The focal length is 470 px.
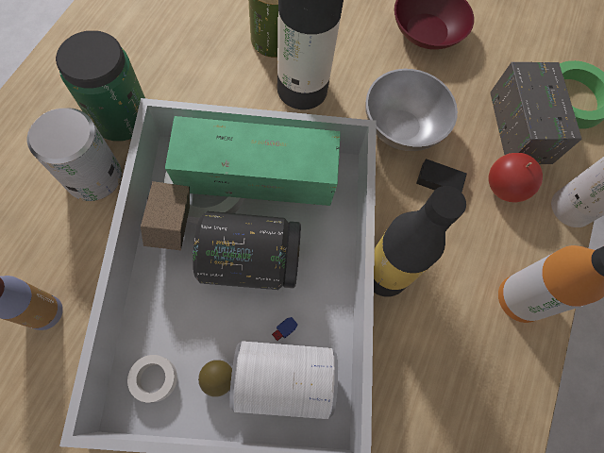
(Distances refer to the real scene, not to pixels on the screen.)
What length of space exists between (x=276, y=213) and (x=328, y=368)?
0.731 ft

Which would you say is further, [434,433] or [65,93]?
[65,93]

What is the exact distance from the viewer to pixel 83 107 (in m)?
0.577

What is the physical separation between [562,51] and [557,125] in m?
0.220

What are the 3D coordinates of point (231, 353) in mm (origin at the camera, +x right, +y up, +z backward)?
(-84, -151, -554)

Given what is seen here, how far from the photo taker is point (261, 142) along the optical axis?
0.546m

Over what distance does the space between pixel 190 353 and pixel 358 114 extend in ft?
1.332

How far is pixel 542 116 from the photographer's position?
0.622m

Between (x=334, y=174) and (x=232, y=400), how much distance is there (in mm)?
269

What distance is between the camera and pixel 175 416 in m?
0.526

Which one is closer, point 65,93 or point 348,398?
point 348,398

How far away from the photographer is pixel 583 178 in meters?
0.588

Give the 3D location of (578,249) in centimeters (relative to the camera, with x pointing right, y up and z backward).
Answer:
(28.4, -2.4, -48.0)

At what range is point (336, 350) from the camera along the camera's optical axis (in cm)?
56.3

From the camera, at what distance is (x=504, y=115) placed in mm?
675

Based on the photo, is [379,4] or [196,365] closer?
[196,365]

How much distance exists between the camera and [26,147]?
25.10 inches
